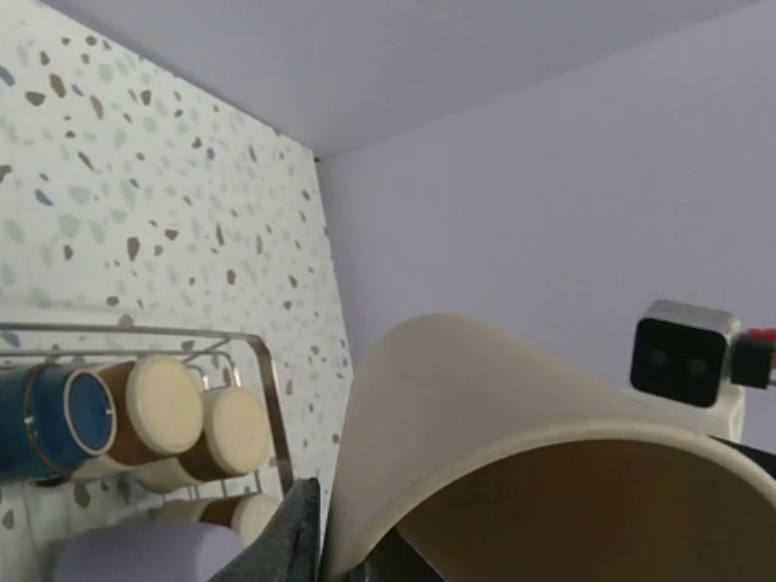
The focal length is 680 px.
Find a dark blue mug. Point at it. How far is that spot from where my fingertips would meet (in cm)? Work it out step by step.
Where the fingertips would meet: at (342, 486), depth ≈ 14.8 cm
Dark blue mug: at (25, 425), depth ≈ 34.9 cm
Ahead = object depth - fingertip depth = 34.9 - 14.8 = 20.1 cm
Right of the fingertips ≈ -17.7 cm
Down from the fingertips ≈ 0.2 cm
Straight-line distance = √(ahead² + right² + down²) = √(20.1² + (-17.7)² + 0.2²) = 26.8 cm
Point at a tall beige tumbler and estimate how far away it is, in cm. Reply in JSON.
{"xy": [582, 517], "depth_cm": 16.9}
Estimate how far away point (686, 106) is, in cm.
80.5
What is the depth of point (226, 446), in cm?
47.0
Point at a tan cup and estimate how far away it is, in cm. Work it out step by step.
Location: (232, 447)
Opposite edges: (180, 488), (257, 399)
Apparent size = √((257 - 180)² + (488 - 399)²) = 118 px
True size ≈ 8.6 cm
Distance = focal length · true size / apparent size = 680 · 8.6 / 118 = 49.6 cm
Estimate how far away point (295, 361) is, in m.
0.803
